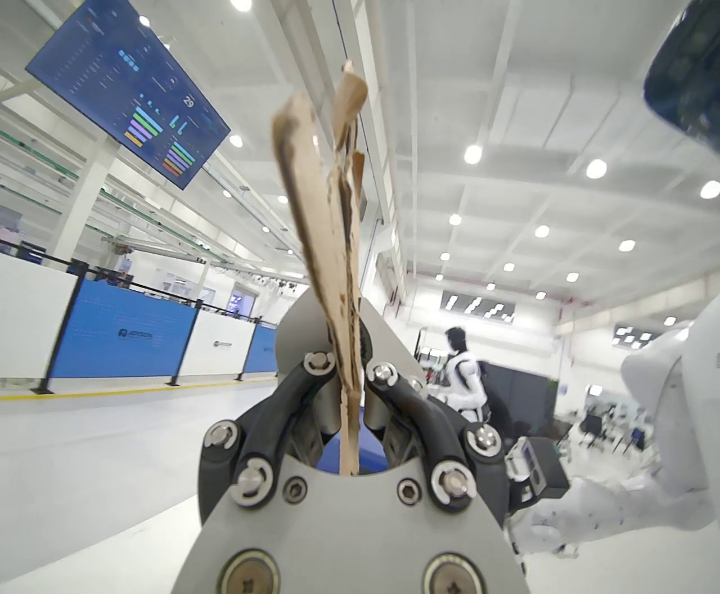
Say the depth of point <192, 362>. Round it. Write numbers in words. three hundred fifty-one centimetres
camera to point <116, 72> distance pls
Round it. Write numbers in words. one hundred ninety-six centimetres
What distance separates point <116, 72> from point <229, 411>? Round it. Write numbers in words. three hundred twenty-eight centimetres
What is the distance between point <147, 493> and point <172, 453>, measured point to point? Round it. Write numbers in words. forty-eight centimetres
